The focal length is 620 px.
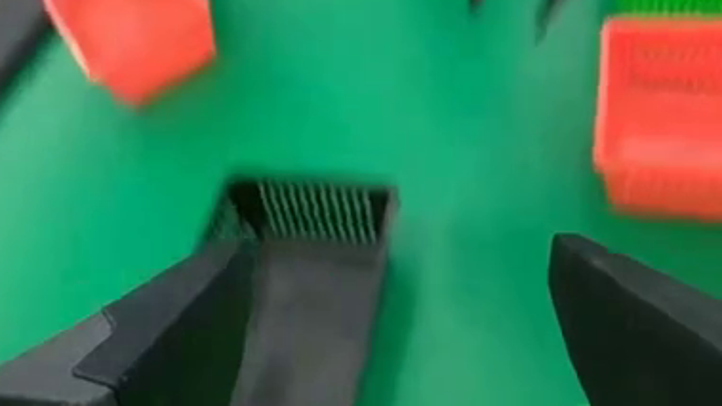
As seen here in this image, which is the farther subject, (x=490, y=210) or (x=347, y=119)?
(x=347, y=119)

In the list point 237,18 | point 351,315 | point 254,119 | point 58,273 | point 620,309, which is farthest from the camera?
point 237,18

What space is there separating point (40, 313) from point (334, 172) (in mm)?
226

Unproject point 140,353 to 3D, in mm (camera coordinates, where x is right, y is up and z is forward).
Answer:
(-24, -16, 67)

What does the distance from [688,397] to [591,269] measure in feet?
0.076

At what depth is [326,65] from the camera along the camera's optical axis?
1.654 feet

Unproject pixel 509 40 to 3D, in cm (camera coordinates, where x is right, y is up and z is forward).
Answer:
(11.6, 12.7, 48.1)

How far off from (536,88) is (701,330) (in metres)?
0.402

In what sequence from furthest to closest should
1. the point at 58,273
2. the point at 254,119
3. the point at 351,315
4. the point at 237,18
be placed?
the point at 237,18, the point at 254,119, the point at 58,273, the point at 351,315

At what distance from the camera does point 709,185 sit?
13.06 inches

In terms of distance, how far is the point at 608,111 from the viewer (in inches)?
14.18

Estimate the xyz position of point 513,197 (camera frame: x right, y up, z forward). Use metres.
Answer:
(0.098, 0.004, 0.404)

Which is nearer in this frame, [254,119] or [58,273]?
[58,273]

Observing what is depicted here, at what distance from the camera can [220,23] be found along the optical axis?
560mm

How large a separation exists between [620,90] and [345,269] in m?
0.214

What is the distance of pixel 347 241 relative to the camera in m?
0.404

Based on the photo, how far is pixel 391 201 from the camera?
1.167ft

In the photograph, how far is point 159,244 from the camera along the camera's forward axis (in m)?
0.436

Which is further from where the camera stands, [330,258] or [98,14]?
[98,14]

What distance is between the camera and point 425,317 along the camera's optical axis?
372mm

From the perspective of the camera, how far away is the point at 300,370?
36.7cm

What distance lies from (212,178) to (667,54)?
0.322m

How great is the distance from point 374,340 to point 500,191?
127 mm
